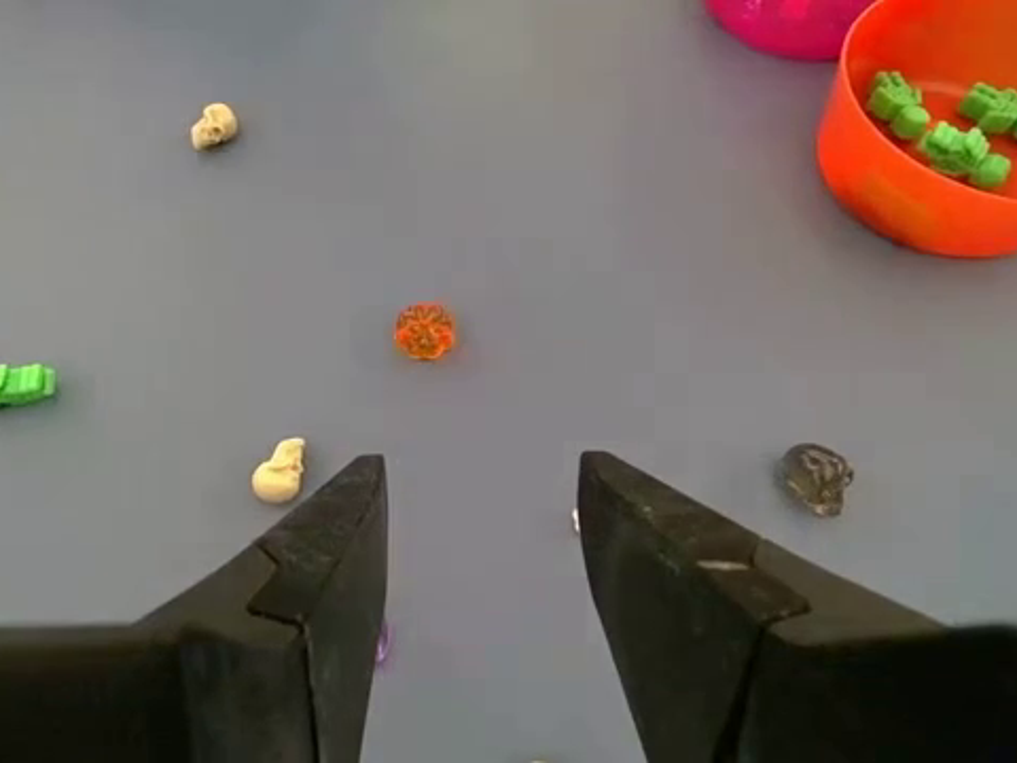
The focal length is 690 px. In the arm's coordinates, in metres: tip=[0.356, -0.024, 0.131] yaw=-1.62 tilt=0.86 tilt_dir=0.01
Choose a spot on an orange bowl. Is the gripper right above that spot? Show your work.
Orange bowl: at (1007, 43)
Going straight down, the gripper lands at: (475, 629)
Offset right in the picture: about 0.232 m
Offset up in the picture: about 0.225 m
Picture right, in the arm's axes = (cos(yaw), sin(yaw)) = (cos(-1.62), sin(-1.62)) = (-0.049, -0.999)
Picture up, in the arm's axes = (-sin(yaw), cos(yaw)) = (0.999, -0.049)
Move = offset right * picture right + offset up * picture up = 0.232 * (-0.049, -0.999) + 0.225 * (0.999, -0.049) = (0.213, -0.243) m
Target = tip + move = (0.356, -0.024) + (0.213, -0.243) = (0.569, -0.267) m
Distance to move = sqrt(0.213^2 + (-0.243)^2) = 0.323 m
Lined up (within 0.02 m)? 0.323 >= 0.02, so no
